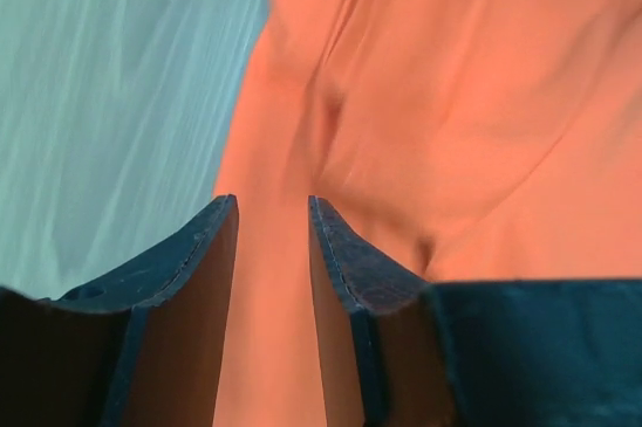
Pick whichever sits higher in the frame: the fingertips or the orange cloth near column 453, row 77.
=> the orange cloth near column 453, row 77
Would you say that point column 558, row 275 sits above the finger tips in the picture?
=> no
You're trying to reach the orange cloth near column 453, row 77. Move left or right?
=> right
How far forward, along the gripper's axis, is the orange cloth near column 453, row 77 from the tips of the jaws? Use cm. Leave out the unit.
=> 10.3
